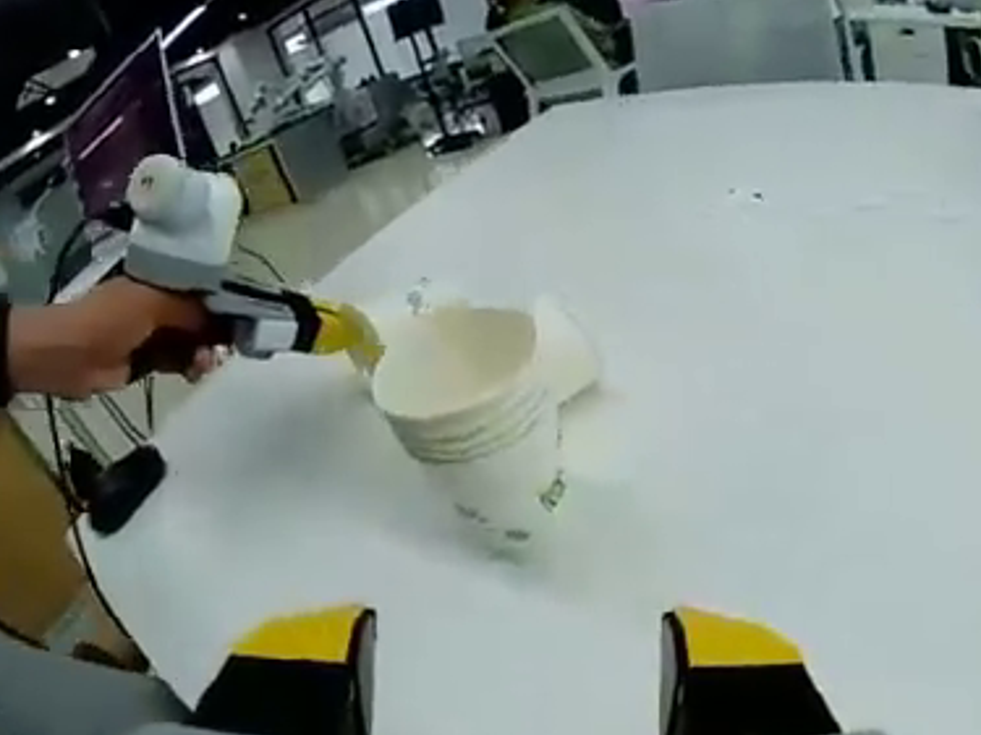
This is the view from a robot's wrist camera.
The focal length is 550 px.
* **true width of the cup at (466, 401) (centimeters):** 6.4
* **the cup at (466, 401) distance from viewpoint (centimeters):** 20.3
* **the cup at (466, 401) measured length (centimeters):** 11.8
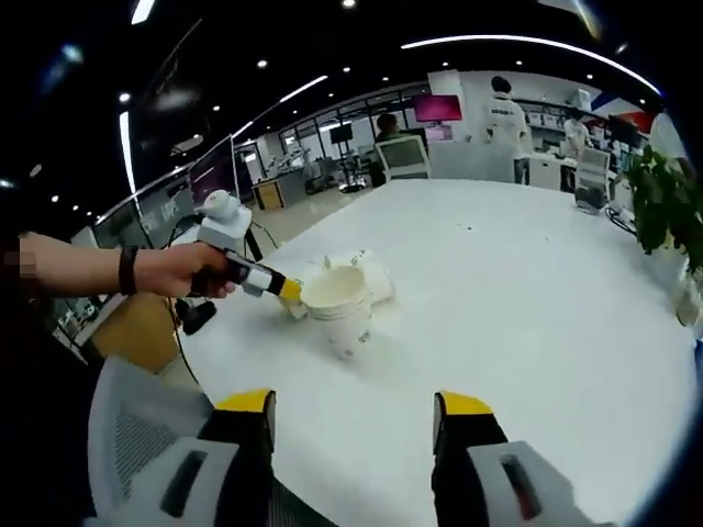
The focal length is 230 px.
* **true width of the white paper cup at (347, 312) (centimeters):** 6.3
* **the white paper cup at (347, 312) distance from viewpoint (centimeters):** 22.9
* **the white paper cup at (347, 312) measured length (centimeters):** 9.5
